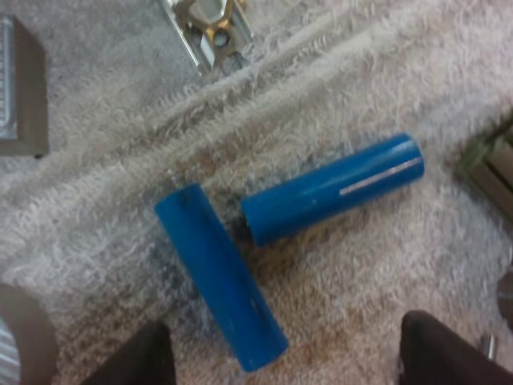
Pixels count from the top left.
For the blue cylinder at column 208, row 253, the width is 1.8 centimetres.
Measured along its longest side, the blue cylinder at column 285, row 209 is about 6.5 centimetres.
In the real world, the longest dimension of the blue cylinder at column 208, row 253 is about 6.5 centimetres.
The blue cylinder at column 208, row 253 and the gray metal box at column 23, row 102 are 7.6 centimetres apart.
